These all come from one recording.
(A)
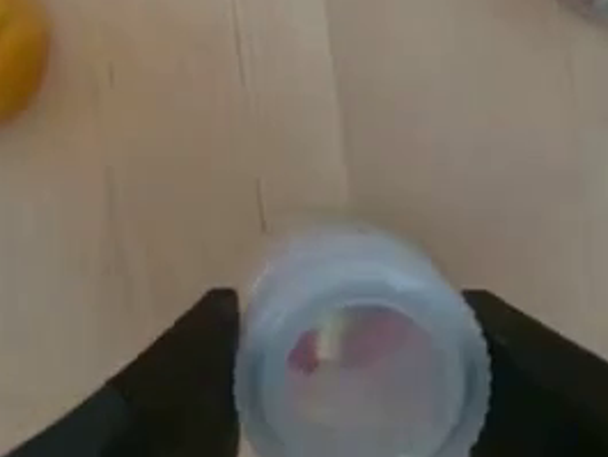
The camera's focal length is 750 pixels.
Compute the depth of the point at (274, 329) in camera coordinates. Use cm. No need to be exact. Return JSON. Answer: {"value_cm": 9}
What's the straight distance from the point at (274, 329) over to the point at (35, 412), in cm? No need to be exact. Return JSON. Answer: {"value_cm": 8}
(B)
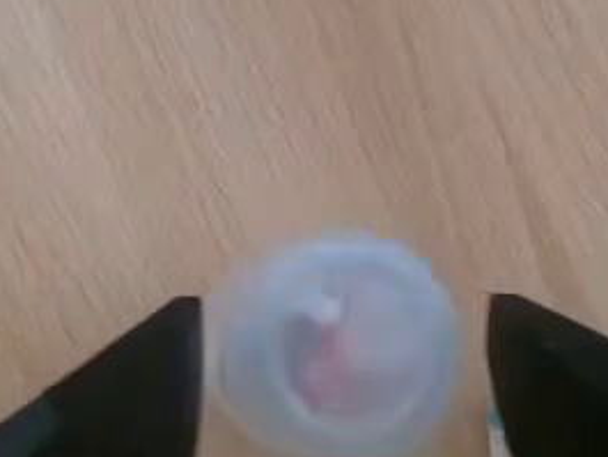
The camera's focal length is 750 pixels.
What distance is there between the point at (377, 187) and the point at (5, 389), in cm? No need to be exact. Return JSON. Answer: {"value_cm": 9}
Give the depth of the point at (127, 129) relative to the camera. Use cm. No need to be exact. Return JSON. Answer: {"value_cm": 15}
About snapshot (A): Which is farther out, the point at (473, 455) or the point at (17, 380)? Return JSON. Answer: {"value": "point at (17, 380)"}
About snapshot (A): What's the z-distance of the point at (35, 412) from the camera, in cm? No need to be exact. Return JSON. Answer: {"value_cm": 14}
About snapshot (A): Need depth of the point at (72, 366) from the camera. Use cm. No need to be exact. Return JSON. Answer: {"value_cm": 15}
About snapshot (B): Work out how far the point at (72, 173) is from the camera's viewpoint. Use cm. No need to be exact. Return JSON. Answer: {"value_cm": 15}
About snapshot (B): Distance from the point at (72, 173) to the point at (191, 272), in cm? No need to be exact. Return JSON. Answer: {"value_cm": 3}
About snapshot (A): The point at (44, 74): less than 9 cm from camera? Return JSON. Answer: {"value": false}
